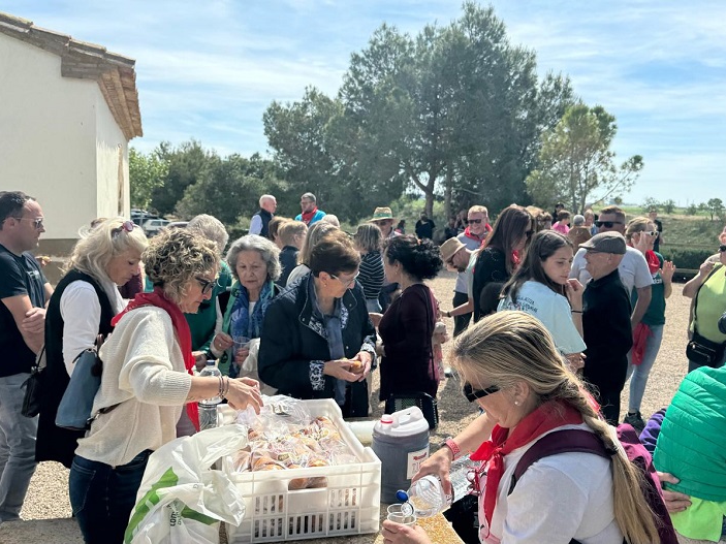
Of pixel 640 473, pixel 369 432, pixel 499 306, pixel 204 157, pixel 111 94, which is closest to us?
pixel 640 473

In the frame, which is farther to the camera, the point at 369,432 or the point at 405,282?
the point at 405,282

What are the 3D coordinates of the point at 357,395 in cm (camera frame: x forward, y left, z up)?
(345, 3, -72)

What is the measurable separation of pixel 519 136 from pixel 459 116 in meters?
2.98

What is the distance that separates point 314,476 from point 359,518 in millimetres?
278

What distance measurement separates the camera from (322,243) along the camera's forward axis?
10.3 ft

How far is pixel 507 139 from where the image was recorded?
2632cm

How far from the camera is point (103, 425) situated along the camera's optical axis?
90.2 inches

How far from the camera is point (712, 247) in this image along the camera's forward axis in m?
19.1

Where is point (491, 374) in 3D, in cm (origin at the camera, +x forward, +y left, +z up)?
(172, -37, -30)

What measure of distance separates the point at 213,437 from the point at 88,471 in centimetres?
65

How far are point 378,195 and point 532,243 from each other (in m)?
24.1

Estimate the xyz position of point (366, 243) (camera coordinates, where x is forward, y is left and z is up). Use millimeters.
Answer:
(5809, -31, 283)

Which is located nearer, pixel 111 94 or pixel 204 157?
pixel 111 94

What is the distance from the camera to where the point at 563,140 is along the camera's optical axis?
23.6 m

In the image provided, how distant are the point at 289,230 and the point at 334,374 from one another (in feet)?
10.3

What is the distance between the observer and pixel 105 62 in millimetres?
7797

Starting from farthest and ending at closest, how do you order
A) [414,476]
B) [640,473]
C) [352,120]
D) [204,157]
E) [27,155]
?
[204,157] > [352,120] > [27,155] > [414,476] > [640,473]

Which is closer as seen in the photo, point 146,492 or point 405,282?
point 146,492

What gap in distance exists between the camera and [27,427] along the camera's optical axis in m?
3.48

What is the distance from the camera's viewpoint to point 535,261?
12.8 ft

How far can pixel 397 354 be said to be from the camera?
4.08 m

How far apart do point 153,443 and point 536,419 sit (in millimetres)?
1484
